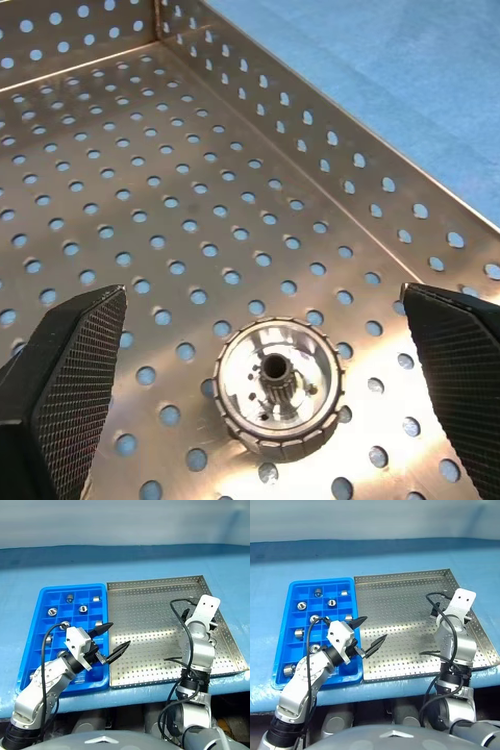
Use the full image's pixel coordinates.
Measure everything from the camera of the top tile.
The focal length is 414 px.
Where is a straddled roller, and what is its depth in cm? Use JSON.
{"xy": [277, 400], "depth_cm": 13.7}
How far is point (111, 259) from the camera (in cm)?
19.8
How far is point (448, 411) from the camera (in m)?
0.08
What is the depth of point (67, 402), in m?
0.07
